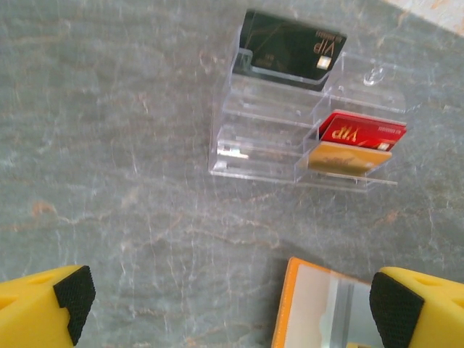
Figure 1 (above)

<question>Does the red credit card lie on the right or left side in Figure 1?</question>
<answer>right</answer>
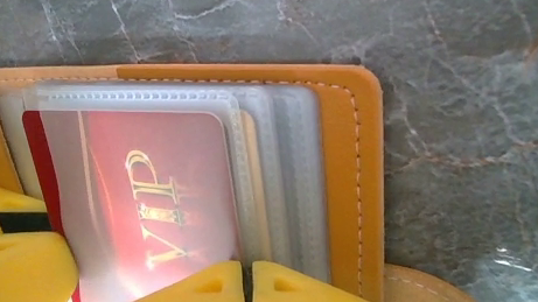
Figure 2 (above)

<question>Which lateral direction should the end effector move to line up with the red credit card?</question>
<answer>left</answer>
